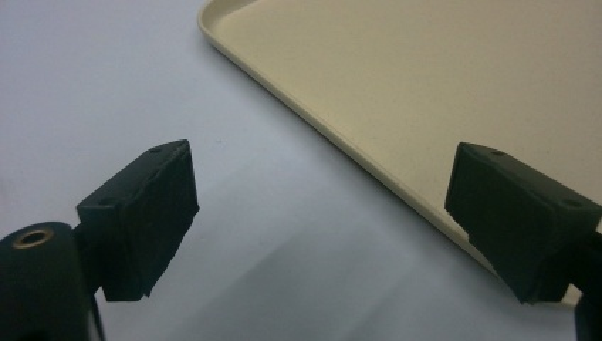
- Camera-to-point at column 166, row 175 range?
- 8.1 cm
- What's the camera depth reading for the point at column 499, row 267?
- 7.7 cm
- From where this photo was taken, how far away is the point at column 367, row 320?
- 11.0 cm
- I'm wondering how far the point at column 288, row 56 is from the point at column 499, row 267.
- 16.3 cm
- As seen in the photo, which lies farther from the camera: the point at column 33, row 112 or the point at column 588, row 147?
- the point at column 33, row 112
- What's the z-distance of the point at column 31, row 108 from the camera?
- 18.4 cm
